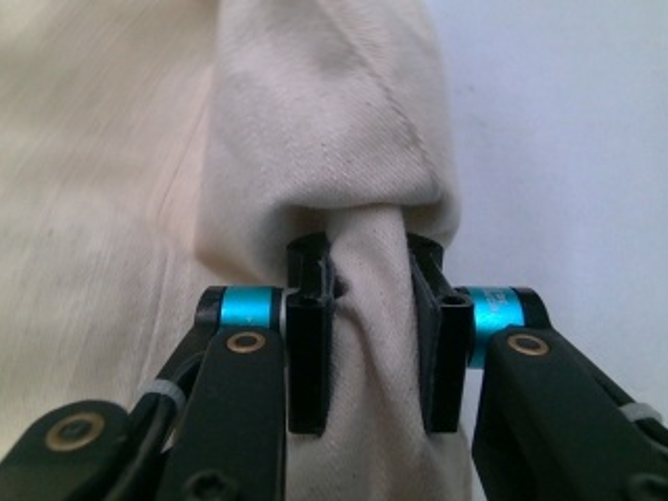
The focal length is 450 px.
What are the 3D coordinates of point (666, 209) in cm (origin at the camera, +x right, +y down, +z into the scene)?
(10.3, -1.3, 14.3)

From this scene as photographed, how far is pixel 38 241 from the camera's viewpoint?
0.127 meters

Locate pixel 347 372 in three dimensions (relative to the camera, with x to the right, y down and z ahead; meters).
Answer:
(0.003, 0.023, 0.087)

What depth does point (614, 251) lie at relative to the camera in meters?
0.140

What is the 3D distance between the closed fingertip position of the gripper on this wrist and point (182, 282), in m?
0.048

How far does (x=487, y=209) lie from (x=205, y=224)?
0.289 feet

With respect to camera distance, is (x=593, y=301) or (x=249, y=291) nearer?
(x=249, y=291)

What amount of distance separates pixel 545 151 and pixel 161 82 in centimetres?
13.8

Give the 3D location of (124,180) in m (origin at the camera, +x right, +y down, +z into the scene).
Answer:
(-0.067, -0.022, 0.143)

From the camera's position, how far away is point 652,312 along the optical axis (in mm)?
133

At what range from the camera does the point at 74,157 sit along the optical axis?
0.491 feet

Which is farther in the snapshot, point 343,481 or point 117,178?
point 117,178

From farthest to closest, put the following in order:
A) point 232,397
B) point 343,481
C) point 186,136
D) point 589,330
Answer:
point 186,136, point 589,330, point 343,481, point 232,397

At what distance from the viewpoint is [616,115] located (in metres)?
0.156

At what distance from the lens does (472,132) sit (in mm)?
157

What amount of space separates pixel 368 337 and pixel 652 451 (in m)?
0.046

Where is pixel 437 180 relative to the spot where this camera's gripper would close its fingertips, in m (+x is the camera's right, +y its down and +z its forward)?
(0.016, -0.022, -0.017)

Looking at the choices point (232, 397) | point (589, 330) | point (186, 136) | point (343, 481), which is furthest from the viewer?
point (186, 136)

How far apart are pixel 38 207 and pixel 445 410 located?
13.1cm

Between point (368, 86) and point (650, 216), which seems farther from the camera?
point (650, 216)

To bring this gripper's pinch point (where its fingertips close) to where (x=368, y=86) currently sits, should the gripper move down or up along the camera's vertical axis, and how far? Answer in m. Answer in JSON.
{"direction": "up", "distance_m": 0.042}

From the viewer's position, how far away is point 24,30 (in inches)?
6.95

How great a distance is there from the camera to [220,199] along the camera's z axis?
4.18 inches

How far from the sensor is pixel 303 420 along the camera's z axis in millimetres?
83

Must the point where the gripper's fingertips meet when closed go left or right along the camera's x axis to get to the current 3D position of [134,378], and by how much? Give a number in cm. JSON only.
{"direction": "left", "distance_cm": 5.5}

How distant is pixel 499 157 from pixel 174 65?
12.3 centimetres

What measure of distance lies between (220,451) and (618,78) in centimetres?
17.9
